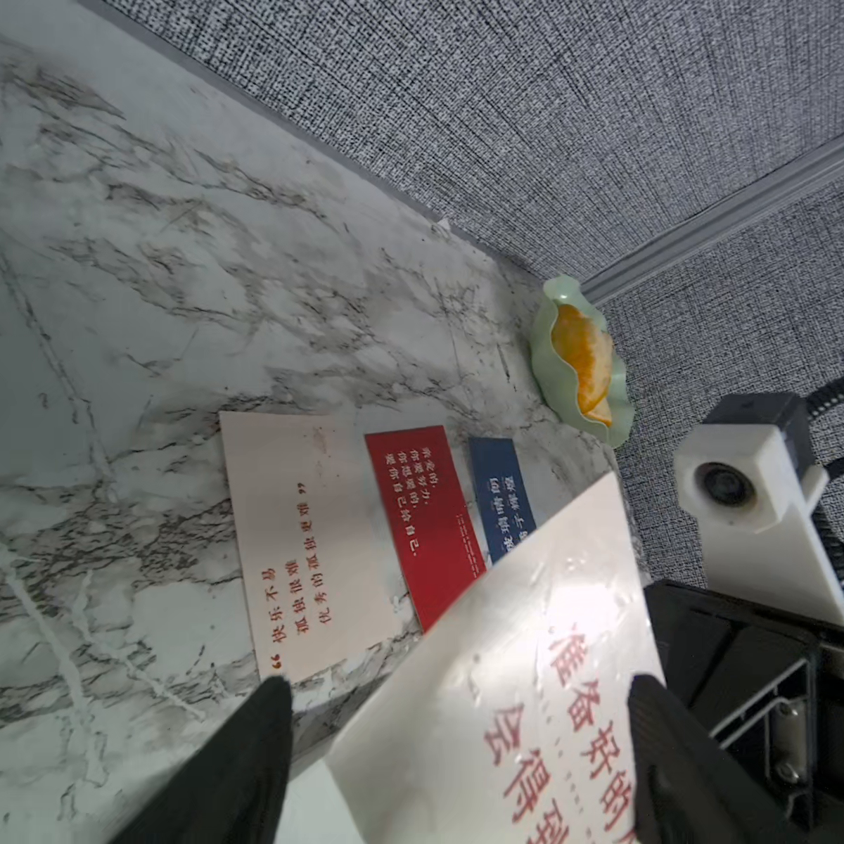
- the blue card distance along gripper axis: 12.2 inches
- left or right the blue card: right
